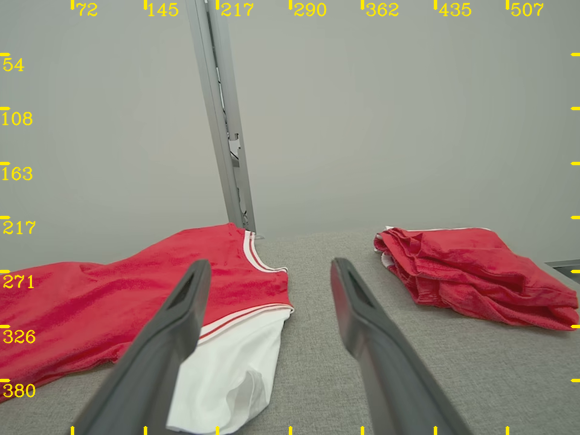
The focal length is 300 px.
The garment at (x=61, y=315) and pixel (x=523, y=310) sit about 43 centimeters from each other.
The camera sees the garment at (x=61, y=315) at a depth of 28 centimeters.
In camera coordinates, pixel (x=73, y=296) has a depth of 29 centimeters.
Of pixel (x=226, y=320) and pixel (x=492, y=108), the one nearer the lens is pixel (x=226, y=320).
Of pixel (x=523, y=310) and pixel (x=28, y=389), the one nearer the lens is pixel (x=28, y=389).
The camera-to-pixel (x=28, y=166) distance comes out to 65 centimeters.
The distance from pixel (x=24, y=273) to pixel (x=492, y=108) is 90 centimeters.
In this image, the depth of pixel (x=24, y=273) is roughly 33 centimeters.
